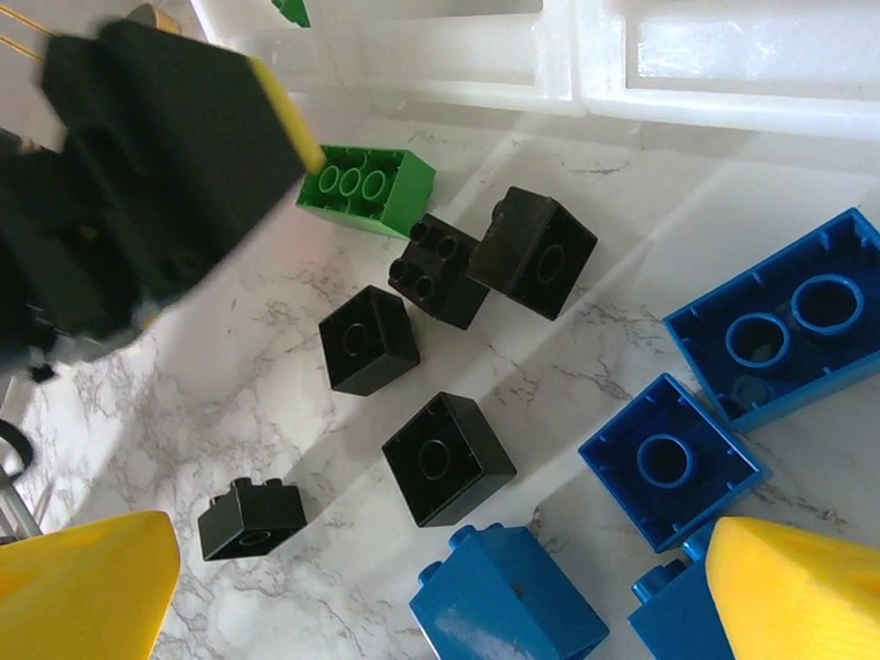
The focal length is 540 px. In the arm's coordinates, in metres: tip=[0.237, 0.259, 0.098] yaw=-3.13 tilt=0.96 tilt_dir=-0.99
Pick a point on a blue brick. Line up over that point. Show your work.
Blue brick: pixel (667, 461)
Going straight down, the gripper lands at: (621, 534)
Gap right in the image ≈ 0.019 m
Gap up in the image ≈ 0.019 m
Image right, in the arm's axes = (cos(yaw), sin(yaw)) = (cos(-3.13), sin(-3.13)) = (-1.000, -0.012)
Image up, in the arm's axes = (-sin(yaw), cos(yaw)) = (0.012, -1.000)
Move = gap right × image right + gap up × image up = 0.019 × (-1.000, -0.012) + 0.019 × (0.012, -1.000) = (-0.019, -0.019) m
New position = tip + move = (0.237, 0.259) + (-0.019, -0.019) = (0.218, 0.240) m
Distance to move = √((-0.019)² + (-0.019)²) = 0.027 m
Lined up already (within 0.02 m)? 0.027 ≥ 0.02, so no
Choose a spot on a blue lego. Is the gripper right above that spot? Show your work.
Blue lego: pixel (499, 601)
Going straight down, the gripper lands at: (621, 534)
Gap right in the image ≈ -0.023 m
Gap up in the image ≈ -0.016 m
Image right, in the arm's axes = (cos(yaw), sin(yaw)) = (cos(-3.13), sin(-3.13)) = (-1.000, -0.012)
Image up, in the arm's axes = (-sin(yaw), cos(yaw)) = (0.012, -1.000)
Move = gap right × image right + gap up × image up = -0.023 × (-1.000, -0.012) + (-0.016) × (0.012, -1.000) = (0.023, 0.016) m
New position = tip + move = (0.237, 0.259) + (0.023, 0.016) = (0.260, 0.275) m
Distance to move = √(0.023² + 0.016²) = 0.028 m
Lined up (within 0.02 m)? 0.028 ≥ 0.02, so no
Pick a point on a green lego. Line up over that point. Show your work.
Green lego: pixel (367, 189)
Going straight down, the gripper lands at: (621, 534)
Gap right in the image ≈ -0.085 m
Gap up in the image ≈ 0.137 m
Image right, in the arm's axes = (cos(yaw), sin(yaw)) = (cos(-3.13), sin(-3.13)) = (-1.000, -0.012)
Image up, in the arm's axes = (-sin(yaw), cos(yaw)) = (0.012, -1.000)
Move = gap right × image right + gap up × image up = -0.085 × (-1.000, -0.012) + 0.137 × (0.012, -1.000) = (0.087, -0.136) m
New position = tip + move = (0.237, 0.259) + (0.087, -0.136) = (0.324, 0.123) m
Distance to move = √(0.087² + (-0.136)²) = 0.161 m
Lined up already (within 0.02 m)? 0.161 ≥ 0.02, so no
